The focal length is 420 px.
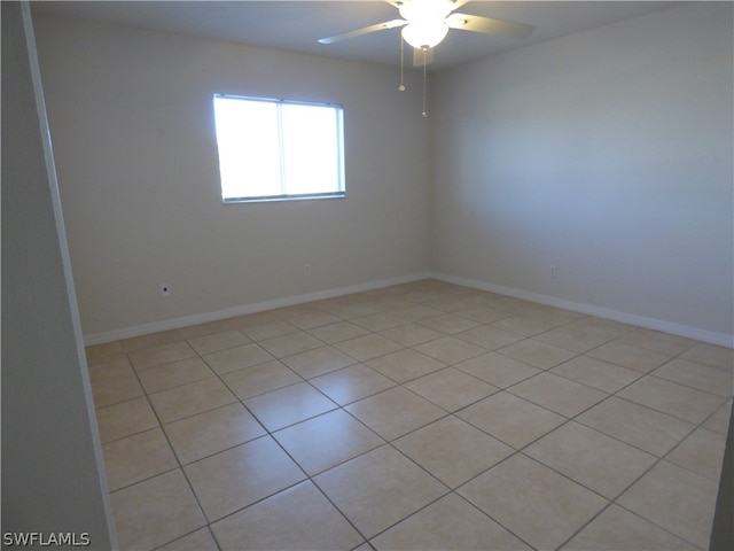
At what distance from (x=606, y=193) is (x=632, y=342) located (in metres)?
1.32

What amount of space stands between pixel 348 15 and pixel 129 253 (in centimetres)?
259

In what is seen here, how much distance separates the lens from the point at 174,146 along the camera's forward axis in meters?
3.65

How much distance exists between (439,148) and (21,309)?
5072 millimetres

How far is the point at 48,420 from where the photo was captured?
0.65 m

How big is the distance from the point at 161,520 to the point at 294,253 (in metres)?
3.03

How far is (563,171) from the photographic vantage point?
4.04 metres

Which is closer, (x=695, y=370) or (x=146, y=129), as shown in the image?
(x=695, y=370)

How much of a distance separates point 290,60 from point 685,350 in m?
4.20

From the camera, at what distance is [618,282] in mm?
3787

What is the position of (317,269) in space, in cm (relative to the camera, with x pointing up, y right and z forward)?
(7, -55, 465)

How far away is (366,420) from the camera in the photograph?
234cm

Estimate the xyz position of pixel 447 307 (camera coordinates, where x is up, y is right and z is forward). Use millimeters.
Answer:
(-328, 840, 4387)

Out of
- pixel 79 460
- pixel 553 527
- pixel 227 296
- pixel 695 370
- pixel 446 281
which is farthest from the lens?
pixel 446 281

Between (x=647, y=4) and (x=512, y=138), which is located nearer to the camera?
(x=647, y=4)

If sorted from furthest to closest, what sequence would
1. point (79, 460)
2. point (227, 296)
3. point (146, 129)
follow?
1. point (227, 296)
2. point (146, 129)
3. point (79, 460)

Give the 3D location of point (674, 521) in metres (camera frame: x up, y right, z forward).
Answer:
(-0.95, 1.18, 1.62)

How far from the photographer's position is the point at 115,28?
3.27 meters

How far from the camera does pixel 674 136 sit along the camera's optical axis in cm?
329

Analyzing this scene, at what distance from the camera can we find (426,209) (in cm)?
544

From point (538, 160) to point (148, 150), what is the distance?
3617mm

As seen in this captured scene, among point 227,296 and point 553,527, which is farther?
point 227,296

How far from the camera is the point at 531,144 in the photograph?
4.26 meters
